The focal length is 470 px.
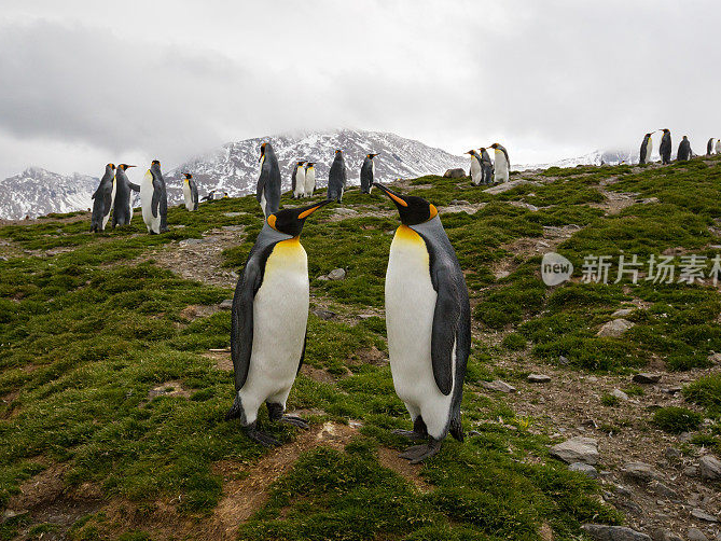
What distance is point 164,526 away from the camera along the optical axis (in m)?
3.87

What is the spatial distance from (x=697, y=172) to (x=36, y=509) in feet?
94.9

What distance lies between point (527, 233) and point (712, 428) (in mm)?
9568

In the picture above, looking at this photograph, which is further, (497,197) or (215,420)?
(497,197)

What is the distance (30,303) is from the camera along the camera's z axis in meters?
10.5

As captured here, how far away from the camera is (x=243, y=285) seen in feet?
14.6

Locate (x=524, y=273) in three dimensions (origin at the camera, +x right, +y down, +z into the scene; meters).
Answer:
(4.22, 0.07, 12.17)

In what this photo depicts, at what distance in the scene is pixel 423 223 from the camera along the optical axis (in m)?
4.45

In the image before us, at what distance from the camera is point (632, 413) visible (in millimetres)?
6773

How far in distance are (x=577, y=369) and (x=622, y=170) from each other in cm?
2511

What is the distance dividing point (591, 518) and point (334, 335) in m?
4.84

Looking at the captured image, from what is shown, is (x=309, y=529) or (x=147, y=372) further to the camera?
(x=147, y=372)

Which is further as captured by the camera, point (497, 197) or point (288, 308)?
point (497, 197)

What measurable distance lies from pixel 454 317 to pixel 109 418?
4171 millimetres

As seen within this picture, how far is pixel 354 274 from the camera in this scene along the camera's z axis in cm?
1262

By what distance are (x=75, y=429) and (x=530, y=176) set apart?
31.5 meters

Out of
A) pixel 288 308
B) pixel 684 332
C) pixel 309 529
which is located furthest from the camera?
pixel 684 332

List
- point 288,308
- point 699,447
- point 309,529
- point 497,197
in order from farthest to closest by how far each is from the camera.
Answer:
point 497,197 → point 699,447 → point 288,308 → point 309,529

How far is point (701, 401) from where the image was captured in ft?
22.2

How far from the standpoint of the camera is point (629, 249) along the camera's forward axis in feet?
41.9

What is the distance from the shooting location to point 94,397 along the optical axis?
5869mm

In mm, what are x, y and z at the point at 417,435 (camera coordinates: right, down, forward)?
(582, 1692, 4799)

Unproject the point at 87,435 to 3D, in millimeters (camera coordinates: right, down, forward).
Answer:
(-3015, 1829, 5097)
